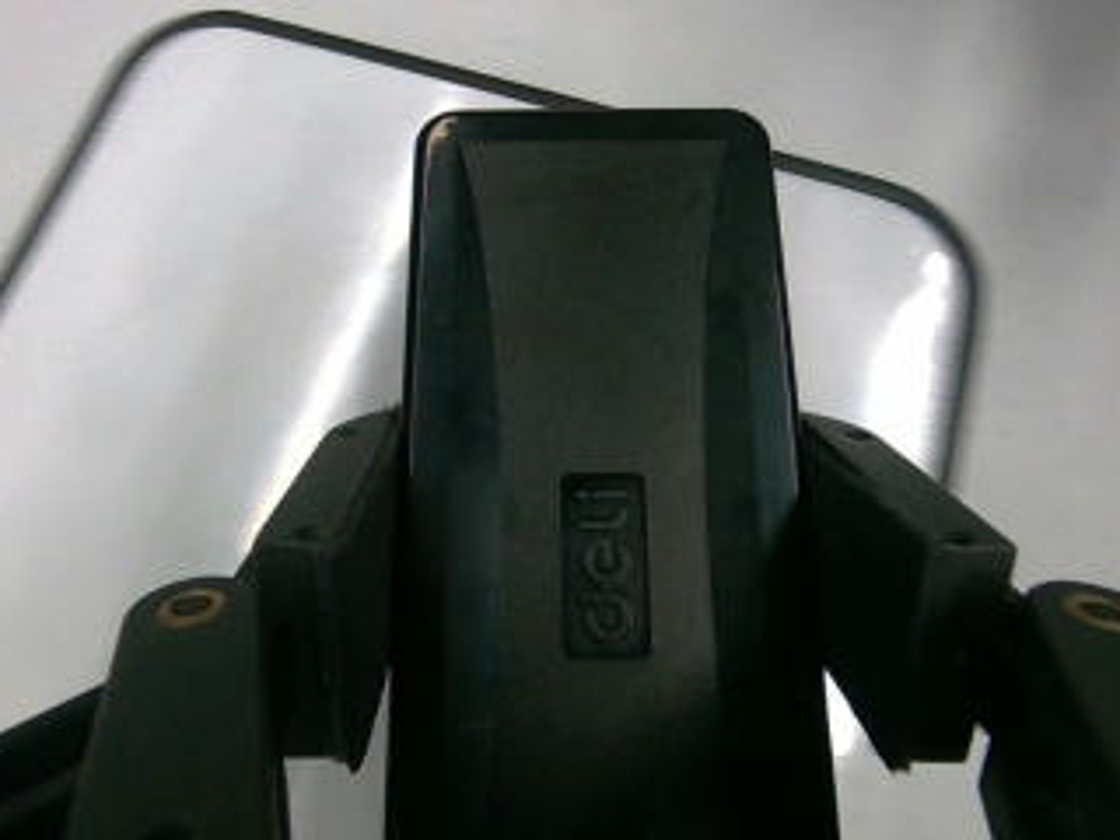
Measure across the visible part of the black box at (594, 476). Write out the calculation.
Physical span ≈ 4.2 cm
Opposite edges: (407, 476), (796, 476)
Apparent span = 796 − 407 = 389 px
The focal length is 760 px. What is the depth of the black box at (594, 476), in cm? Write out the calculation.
Distance from the camera = focal length × physical span ÷ apparent span = 760 × 4.2 ÷ 389 = 8.2 cm
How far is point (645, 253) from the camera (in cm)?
8.8
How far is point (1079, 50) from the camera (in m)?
0.14
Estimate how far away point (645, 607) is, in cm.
7.8
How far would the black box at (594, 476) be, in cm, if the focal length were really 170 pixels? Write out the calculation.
Distance from the camera = focal length × physical span ÷ apparent span = 170 × 4.2 ÷ 389 = 1.8 cm
